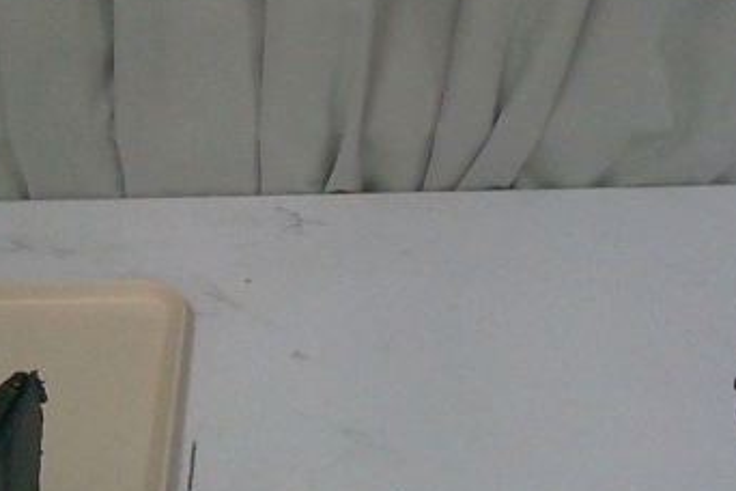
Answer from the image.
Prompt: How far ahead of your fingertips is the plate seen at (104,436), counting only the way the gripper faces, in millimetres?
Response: About 246 mm along the axis.

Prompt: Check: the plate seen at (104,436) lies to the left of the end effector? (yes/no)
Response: yes

